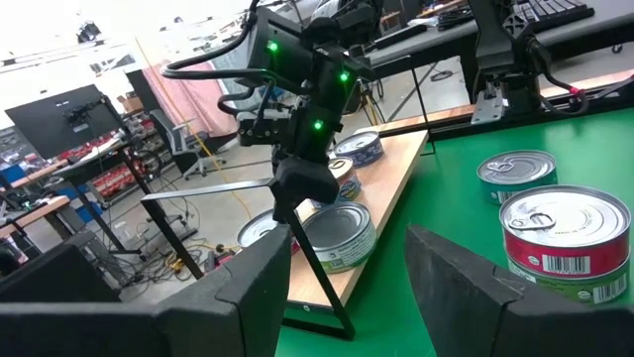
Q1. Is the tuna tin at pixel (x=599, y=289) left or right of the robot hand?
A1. right

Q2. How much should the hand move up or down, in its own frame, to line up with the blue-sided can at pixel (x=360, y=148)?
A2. down: 0.075 metres

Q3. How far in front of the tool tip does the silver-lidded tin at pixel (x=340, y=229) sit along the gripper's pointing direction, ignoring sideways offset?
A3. 0.208 metres

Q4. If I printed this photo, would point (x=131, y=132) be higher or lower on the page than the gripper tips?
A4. higher

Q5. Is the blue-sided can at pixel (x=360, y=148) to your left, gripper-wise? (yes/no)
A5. no

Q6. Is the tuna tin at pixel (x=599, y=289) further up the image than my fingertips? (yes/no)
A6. no

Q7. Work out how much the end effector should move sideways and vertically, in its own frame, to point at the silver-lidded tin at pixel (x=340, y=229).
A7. right: 0.011 metres / down: 0.110 metres

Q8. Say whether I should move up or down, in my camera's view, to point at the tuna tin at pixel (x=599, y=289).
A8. down

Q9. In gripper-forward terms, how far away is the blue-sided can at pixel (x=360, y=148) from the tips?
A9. 0.425 metres

